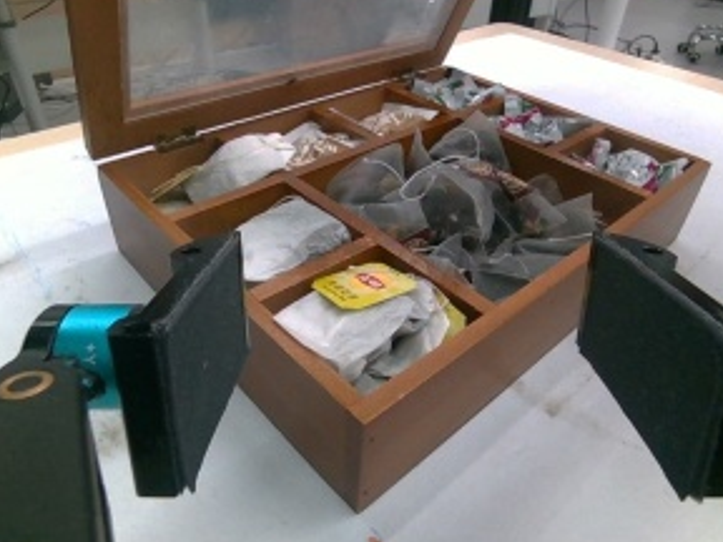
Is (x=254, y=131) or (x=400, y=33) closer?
(x=254, y=131)

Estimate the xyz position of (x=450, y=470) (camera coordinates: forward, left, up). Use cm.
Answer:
(20.0, -3.3, -7.3)

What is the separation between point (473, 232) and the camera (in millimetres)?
235

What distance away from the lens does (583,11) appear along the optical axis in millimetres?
2906

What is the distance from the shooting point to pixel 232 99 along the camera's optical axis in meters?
0.294

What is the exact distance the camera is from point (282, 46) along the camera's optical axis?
0.293 meters

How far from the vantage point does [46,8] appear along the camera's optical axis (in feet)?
6.474

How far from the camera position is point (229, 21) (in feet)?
0.846

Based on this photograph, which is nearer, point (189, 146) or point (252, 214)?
point (252, 214)

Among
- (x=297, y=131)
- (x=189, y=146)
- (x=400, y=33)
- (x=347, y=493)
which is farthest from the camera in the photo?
(x=400, y=33)

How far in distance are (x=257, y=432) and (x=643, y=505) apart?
14.3 cm

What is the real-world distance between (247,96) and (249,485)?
20.4 cm

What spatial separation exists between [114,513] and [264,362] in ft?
0.229

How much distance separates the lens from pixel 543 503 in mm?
191

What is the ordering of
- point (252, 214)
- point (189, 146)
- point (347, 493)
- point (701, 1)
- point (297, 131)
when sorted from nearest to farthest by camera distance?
1. point (347, 493)
2. point (252, 214)
3. point (189, 146)
4. point (297, 131)
5. point (701, 1)

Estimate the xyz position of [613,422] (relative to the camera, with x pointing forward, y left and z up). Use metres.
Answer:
(0.219, -0.102, -0.061)

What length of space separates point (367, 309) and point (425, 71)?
0.849 feet

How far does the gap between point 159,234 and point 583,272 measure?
0.575 ft

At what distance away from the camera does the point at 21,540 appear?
0.047m

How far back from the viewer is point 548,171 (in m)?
0.294

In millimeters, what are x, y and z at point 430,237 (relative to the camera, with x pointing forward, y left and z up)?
(245, -31, 15)

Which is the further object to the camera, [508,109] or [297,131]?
[508,109]

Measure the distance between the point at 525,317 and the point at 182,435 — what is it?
0.152m
